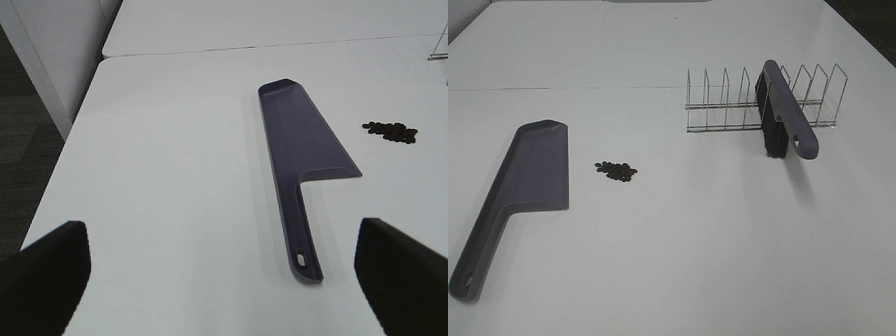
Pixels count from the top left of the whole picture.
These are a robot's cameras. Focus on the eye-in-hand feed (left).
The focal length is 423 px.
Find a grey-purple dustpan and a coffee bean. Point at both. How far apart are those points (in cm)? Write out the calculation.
Grey-purple dustpan: pixel (298, 139), depth ≈ 49.7 cm
Coffee bean: pixel (390, 130), depth ≈ 50.6 cm
Offset in the image plane ≈ 11.0 cm
Depth offset = 50.6 − 49.7 = 0.9 cm
Straight-line distance = √(offset in the image plane² + depth offset²) = √(11.0² + 0.9²) = 11.0 cm
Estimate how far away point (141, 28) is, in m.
0.674
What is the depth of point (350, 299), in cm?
35.7
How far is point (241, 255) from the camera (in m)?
0.393
